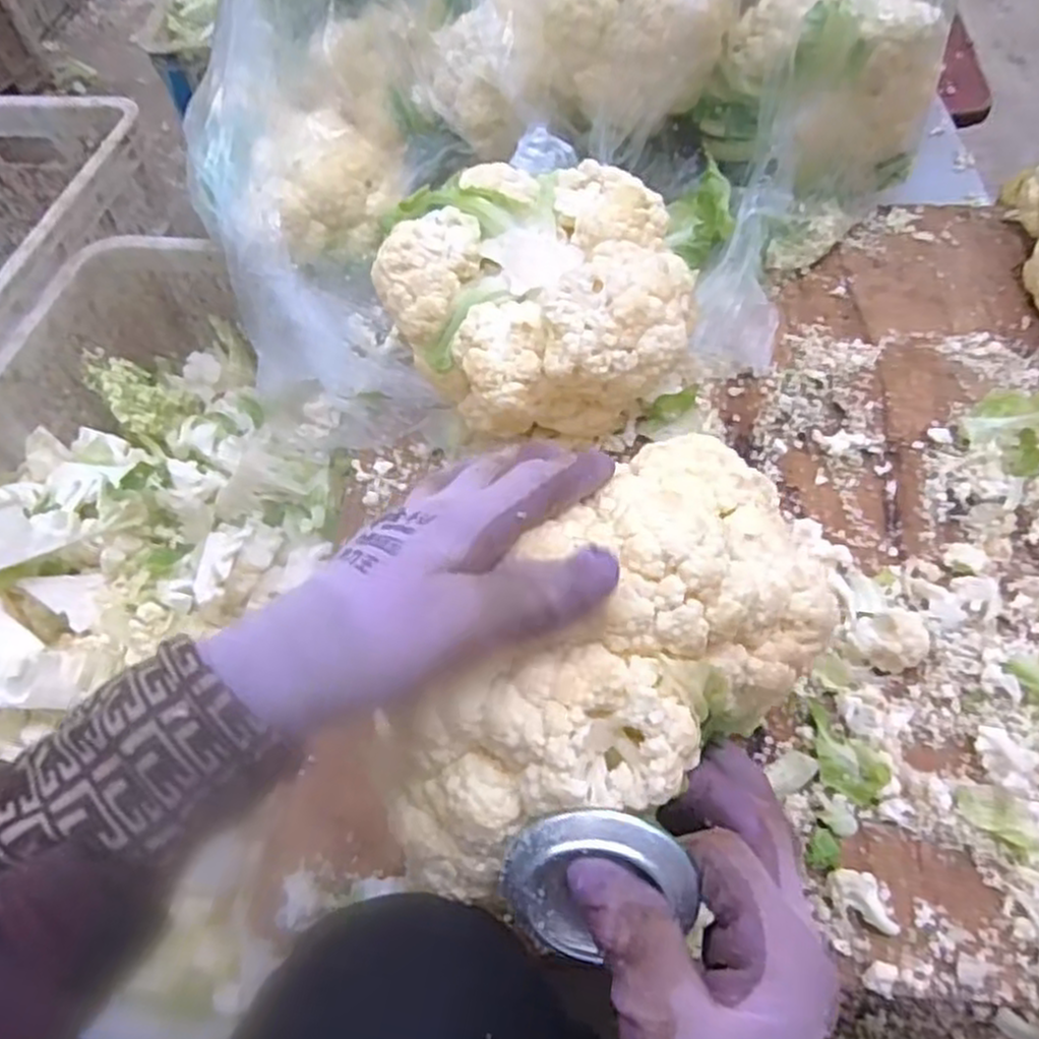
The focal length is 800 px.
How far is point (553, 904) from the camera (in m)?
0.255
